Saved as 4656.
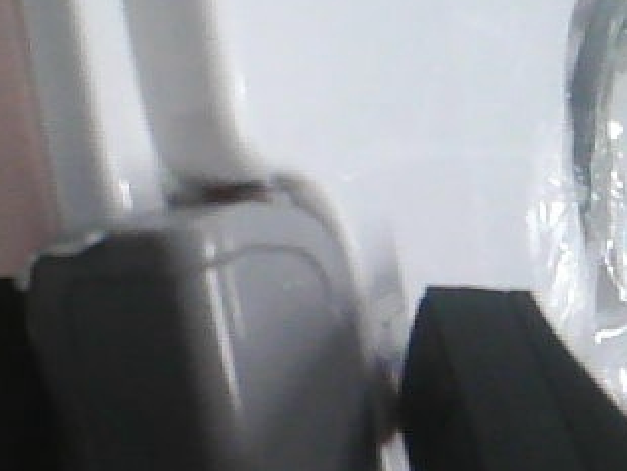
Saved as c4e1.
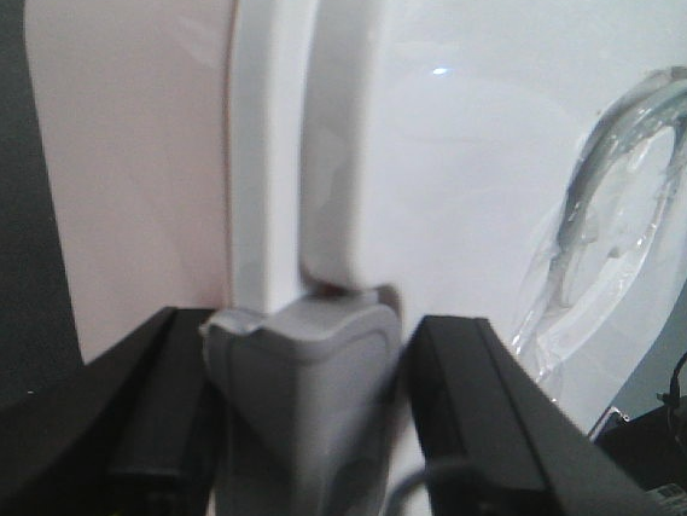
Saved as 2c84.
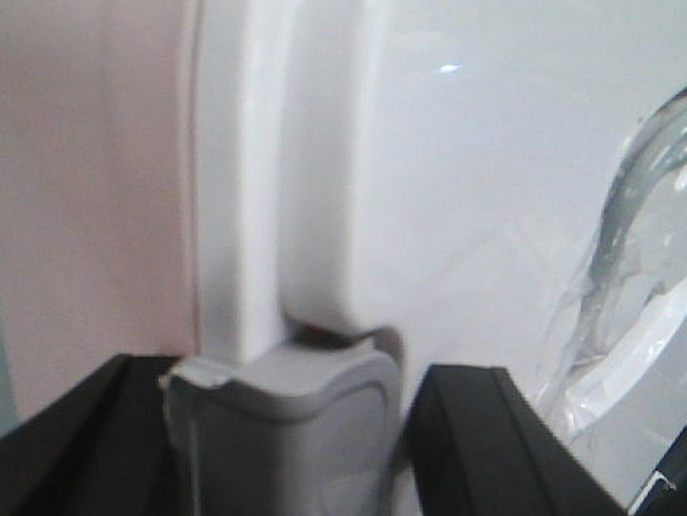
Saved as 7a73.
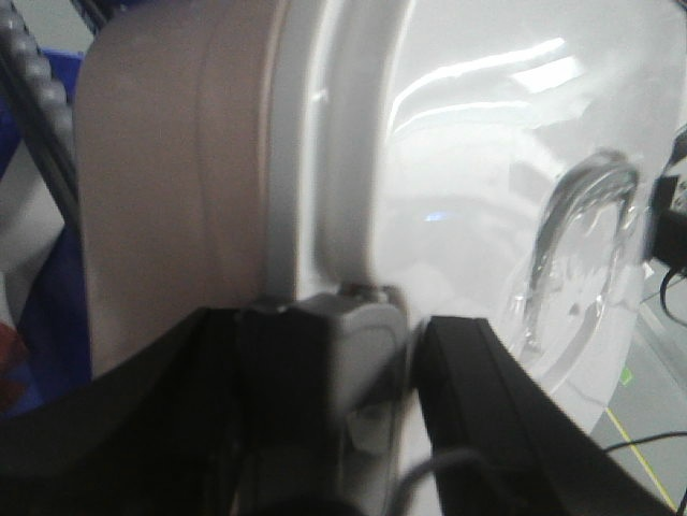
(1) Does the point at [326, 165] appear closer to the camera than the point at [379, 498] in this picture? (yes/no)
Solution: Yes.
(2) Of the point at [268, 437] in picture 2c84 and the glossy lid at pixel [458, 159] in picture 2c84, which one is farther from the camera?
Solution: The glossy lid at pixel [458, 159] in picture 2c84.
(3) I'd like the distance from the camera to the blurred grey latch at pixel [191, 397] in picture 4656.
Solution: 9.5 centimetres.
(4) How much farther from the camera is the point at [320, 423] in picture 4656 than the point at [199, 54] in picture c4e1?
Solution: 2.8 centimetres.
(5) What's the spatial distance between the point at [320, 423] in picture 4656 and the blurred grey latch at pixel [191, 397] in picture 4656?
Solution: 1.7 centimetres.
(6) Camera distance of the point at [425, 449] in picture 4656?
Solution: 10.6 centimetres.
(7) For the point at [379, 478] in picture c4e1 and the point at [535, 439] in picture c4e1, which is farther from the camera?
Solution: The point at [379, 478] in picture c4e1.
